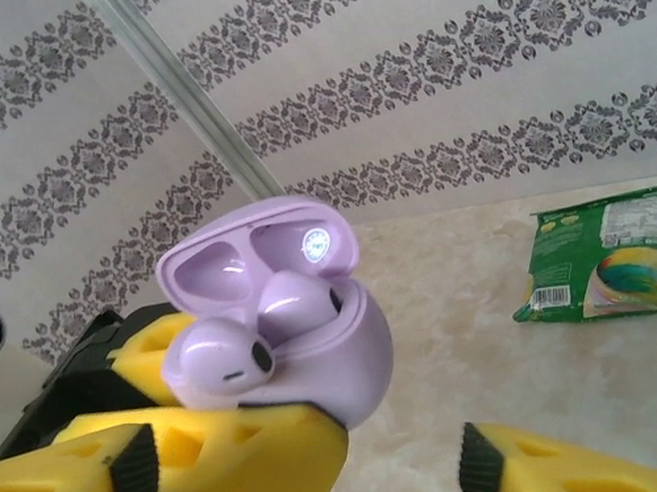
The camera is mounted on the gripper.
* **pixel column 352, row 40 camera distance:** 61.1 cm
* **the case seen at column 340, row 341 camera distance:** 9.9 cm
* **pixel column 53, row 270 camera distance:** 66.3 cm
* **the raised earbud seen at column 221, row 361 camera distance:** 10.1 cm
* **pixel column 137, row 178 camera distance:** 75.3 cm
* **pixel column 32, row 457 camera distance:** 7.4 cm
